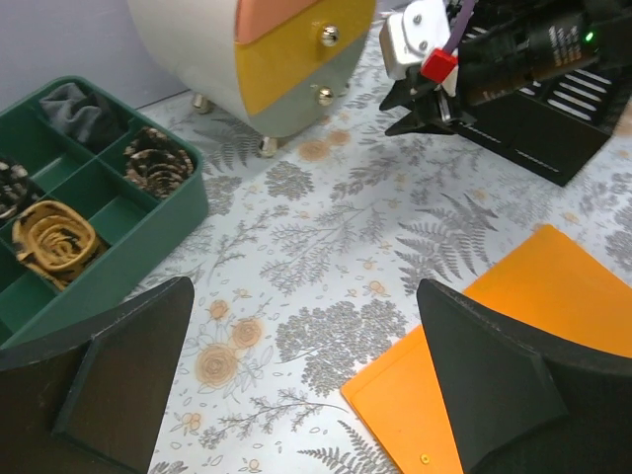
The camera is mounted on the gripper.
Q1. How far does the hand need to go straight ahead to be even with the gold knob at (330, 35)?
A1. 33.9 cm

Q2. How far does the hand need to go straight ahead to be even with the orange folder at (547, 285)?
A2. 14.4 cm

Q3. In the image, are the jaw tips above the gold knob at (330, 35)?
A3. No

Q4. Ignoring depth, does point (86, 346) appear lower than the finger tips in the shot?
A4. Yes

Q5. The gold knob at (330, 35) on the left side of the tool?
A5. No

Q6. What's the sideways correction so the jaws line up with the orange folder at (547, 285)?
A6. Right by 25.5 cm

